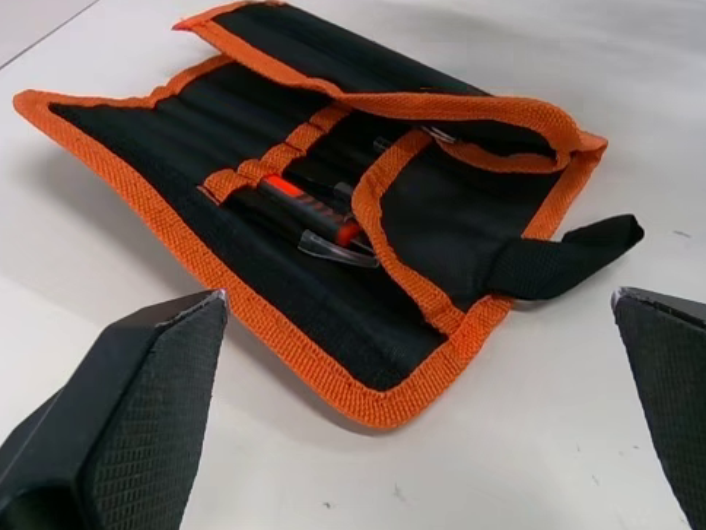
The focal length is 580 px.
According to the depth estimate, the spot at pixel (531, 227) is 193 millimetres from the camera.
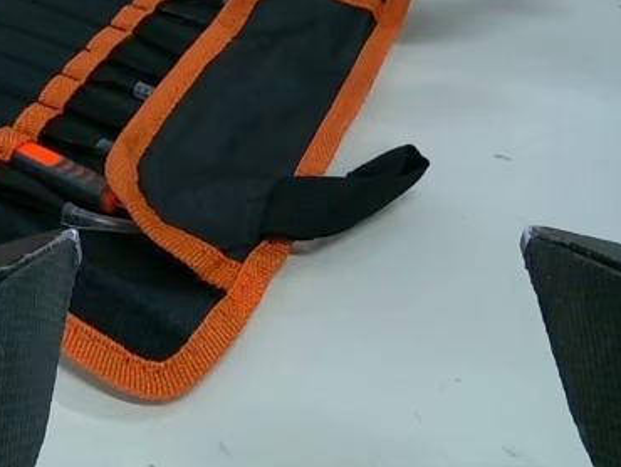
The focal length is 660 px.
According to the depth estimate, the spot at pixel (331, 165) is 218 millimetres from the camera.
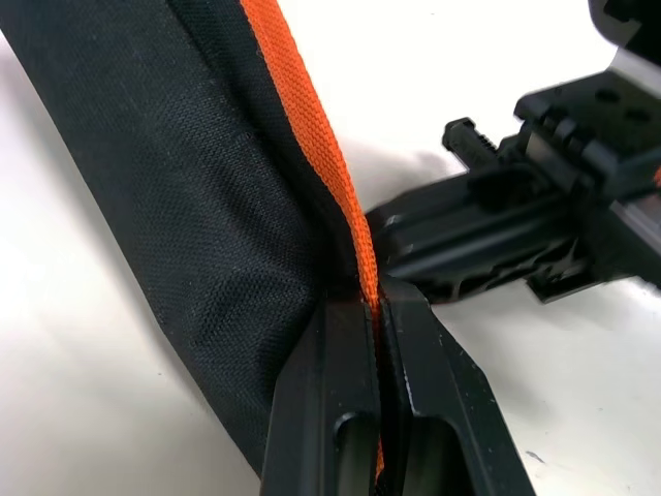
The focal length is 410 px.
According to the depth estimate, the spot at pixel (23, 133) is 135 millimetres from the camera.
